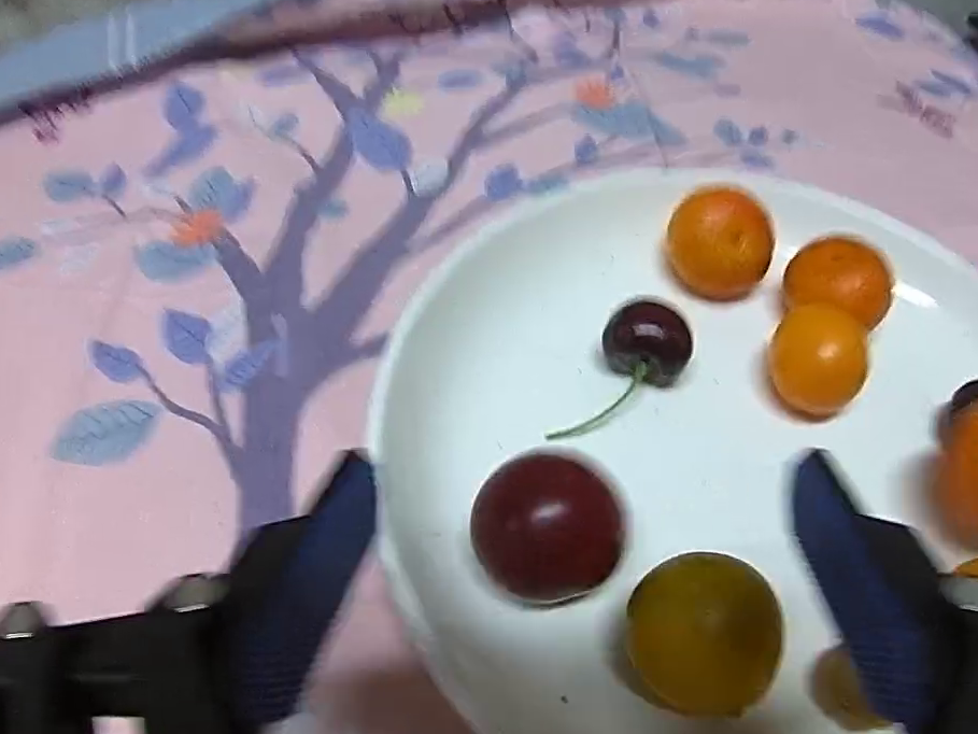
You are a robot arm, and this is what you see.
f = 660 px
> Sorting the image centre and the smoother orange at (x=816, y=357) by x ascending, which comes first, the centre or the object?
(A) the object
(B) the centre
B
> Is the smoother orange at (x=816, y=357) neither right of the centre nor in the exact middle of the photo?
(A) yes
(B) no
B
